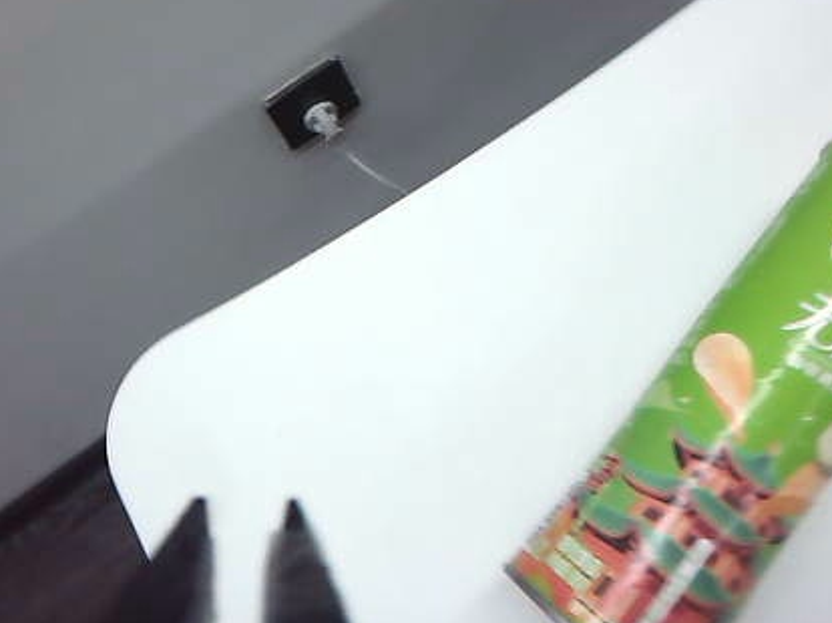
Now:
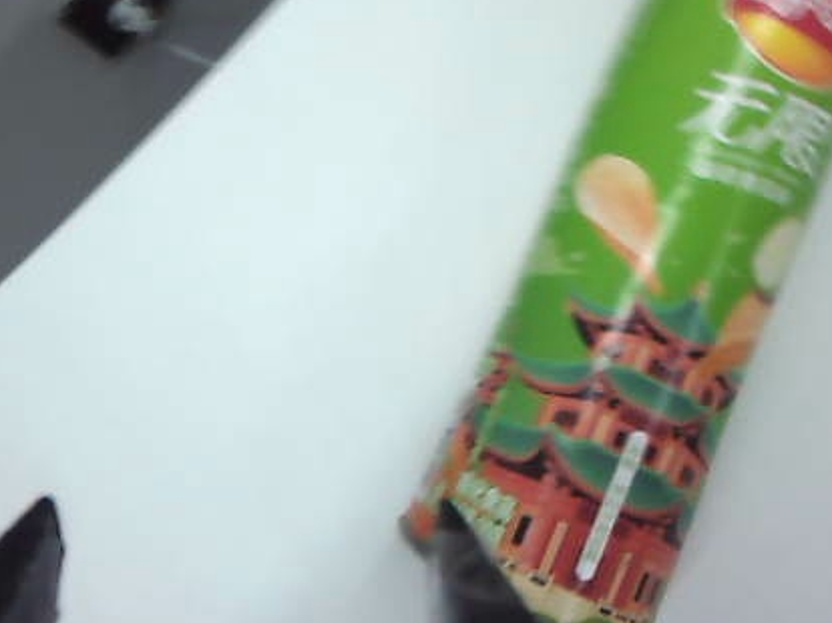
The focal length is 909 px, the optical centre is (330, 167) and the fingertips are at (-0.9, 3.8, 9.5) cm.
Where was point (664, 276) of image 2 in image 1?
[748, 431]
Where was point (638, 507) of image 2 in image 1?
[695, 596]
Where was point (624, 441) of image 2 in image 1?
[693, 543]
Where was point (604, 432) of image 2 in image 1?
[680, 532]
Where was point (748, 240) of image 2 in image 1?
[818, 423]
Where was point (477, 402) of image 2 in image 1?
[585, 489]
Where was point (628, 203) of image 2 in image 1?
[733, 372]
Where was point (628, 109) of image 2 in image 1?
[745, 302]
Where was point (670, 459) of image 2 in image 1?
[726, 567]
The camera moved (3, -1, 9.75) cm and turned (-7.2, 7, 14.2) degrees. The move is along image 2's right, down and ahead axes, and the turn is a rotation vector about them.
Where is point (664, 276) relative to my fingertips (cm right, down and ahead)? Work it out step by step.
In image 1: (748, 431)
Lens distortion: small
With the camera's turn undone = (748, 431) rotated by (7.2, -7, -14.2) degrees = (648, 213)
Parallax in y = 213 - 276 = -63 px
Pixels from centre = 213 - 167 = 46 px
Depth = (focal length * move down - pixels from centre * move ahead) / parallax = (909 * (-1) - 46 * 9.75) / (-63) = (-909 - 448.5) / (-63) = -1357.5 / (-63) = 21.5 cm
Right of the camera = (x - centre x) * depth / focal length = (664 - 330) * 21.5 / 909 = 7.9 cm
Down from the camera = (y - centre y) * depth / focal length = (276 - 167) * 21.5 / 909 = 2.6 cm
Offset = (right, down, depth) - fingertips = (7.9, 2.6, 21.5) - (-0.9, 3.8, 9.5) = (8.8, -1.2, 12.0) cm
Between the fingers? no
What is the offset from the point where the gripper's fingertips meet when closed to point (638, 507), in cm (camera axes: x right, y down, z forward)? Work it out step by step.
In image 1: (695, 596)
Lens distortion: small
With the camera's turn undone = (695, 596) rotated by (7.2, -7, -14.2) degrees = (631, 370)
Parallax in y = 370 - 507 = -137 px
Pixels from centre = 370 - 167 = 203 px
Depth = (focal length * move down - pixels from centre * move ahead) / parallax = (909 * (-1) - 203 * 9.75) / (-137) = (-909 - 1979.25) / (-137) = -2888.25 / (-137) = 21.1 cm
Right of the camera = (x - centre x) * depth / focal length = (638 - 330) * 21.1 / 909 = 7.1 cm
Down from the camera = (y - centre y) * depth / focal length = (507 - 167) * 21.1 / 909 = 7.9 cm
Offset = (right, down, depth) - fingertips = (7.1, 7.9, 21.1) - (-0.9, 3.8, 9.5) = (8.0, 4.1, 11.6) cm
Between the fingers? no
